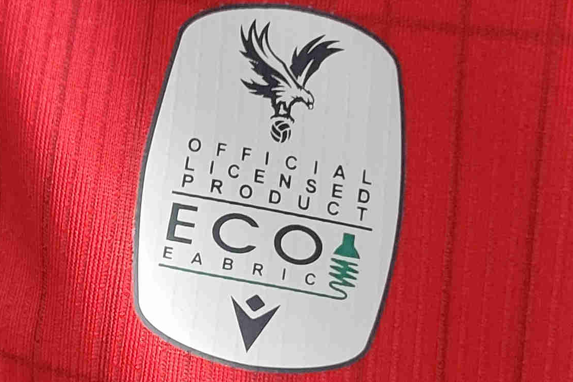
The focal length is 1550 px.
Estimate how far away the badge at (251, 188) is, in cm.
25.0
